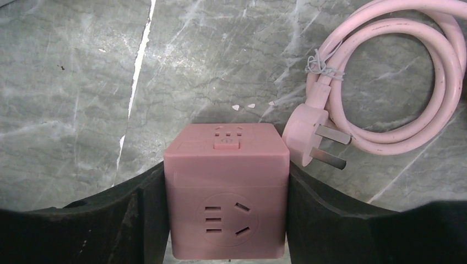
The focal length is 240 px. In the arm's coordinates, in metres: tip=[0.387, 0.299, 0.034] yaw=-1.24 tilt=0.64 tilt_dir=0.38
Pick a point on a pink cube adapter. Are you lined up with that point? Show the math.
Pink cube adapter: pixel (226, 159)
Where the gripper would land if lowered vertically: (228, 160)
Gap right in the image ≈ 0.002 m
Gap up in the image ≈ 0.015 m
Image right, in the arm's axes = (cos(yaw), sin(yaw)) = (cos(-1.24), sin(-1.24)) = (0.325, -0.946)
Image up, in the arm's axes = (-sin(yaw), cos(yaw)) = (0.946, 0.325)
Move = gap right · image right + gap up · image up = 0.002 · (0.325, -0.946) + 0.015 · (0.946, 0.325) = (0.015, 0.003) m
Target = tip + move = (0.387, 0.299) + (0.015, 0.003) = (0.402, 0.302) m
Length of the move = √(0.015² + 0.003²) = 0.015 m
Lined up (within 0.02 m)? 0.015 < 0.02, so yes
